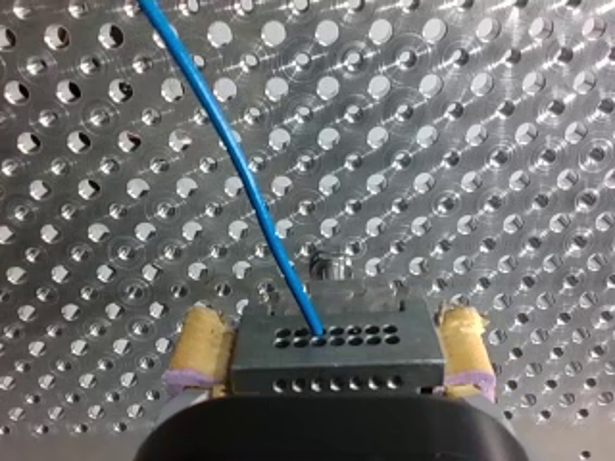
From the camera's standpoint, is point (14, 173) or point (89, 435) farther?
point (89, 435)

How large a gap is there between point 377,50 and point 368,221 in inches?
2.67

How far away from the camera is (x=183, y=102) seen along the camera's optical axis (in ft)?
0.717

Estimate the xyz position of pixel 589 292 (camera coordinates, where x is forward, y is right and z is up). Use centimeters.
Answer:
(25.4, 12.5, -2.8)

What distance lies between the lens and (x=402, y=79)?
0.214 metres

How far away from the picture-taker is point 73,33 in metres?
0.208

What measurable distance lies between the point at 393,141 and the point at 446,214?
3.9 centimetres

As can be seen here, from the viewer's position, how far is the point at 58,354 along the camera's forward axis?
0.267 metres

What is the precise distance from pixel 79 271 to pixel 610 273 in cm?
22.8

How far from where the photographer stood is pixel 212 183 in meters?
0.232

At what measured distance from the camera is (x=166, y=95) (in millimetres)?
218

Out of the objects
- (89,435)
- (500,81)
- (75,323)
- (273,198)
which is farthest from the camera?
(89,435)

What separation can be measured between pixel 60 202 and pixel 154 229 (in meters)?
0.038

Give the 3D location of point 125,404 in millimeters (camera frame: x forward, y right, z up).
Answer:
(279, -87, -83)

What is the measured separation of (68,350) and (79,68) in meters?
0.127

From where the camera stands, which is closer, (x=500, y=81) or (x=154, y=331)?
(x=500, y=81)

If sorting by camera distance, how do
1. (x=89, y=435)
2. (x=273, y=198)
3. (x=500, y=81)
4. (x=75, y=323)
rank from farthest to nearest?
(x=89, y=435) > (x=75, y=323) > (x=273, y=198) > (x=500, y=81)

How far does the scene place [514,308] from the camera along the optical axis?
257mm

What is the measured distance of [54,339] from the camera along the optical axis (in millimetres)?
264

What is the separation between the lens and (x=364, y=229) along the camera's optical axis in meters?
0.241

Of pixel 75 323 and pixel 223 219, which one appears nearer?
pixel 223 219

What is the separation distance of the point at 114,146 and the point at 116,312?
0.076 metres

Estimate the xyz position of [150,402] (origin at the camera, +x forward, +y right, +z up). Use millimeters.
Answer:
(278, -75, -83)
